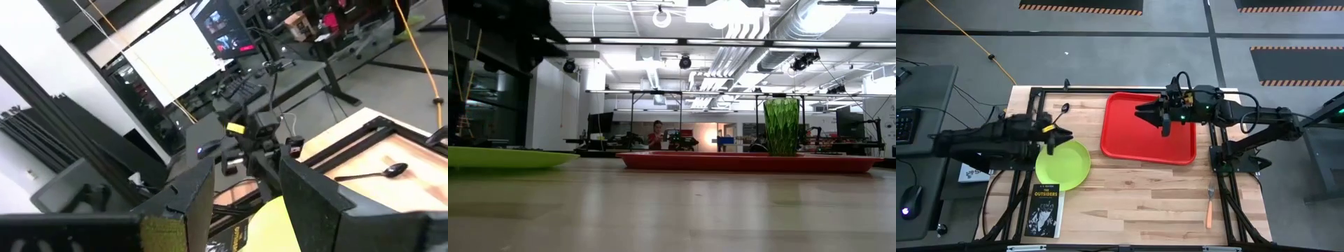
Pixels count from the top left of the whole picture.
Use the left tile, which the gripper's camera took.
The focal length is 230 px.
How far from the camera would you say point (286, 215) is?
2.021 feet

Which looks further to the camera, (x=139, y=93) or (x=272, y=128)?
(x=139, y=93)

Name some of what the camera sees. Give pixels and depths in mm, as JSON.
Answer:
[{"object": "spoon", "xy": [395, 170], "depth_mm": 541}]

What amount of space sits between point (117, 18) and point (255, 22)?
8.306ft

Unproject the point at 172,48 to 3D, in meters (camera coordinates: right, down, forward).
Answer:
(-0.732, -1.033, 2.963)

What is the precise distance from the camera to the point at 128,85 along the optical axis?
11.116ft

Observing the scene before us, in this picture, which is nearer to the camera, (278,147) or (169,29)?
(278,147)

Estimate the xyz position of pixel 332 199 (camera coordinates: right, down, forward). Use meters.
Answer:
(0.030, 0.021, 0.064)

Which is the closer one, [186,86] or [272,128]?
[272,128]

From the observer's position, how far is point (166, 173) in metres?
3.50

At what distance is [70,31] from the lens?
2970 millimetres

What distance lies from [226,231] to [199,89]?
8.953 ft

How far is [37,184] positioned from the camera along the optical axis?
7.923 feet

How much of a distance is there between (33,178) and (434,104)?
3865 millimetres

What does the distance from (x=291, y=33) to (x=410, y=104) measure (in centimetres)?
136.0

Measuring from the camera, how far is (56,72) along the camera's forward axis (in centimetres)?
296.9

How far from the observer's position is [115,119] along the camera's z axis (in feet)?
10.91

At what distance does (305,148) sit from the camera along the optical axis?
805mm
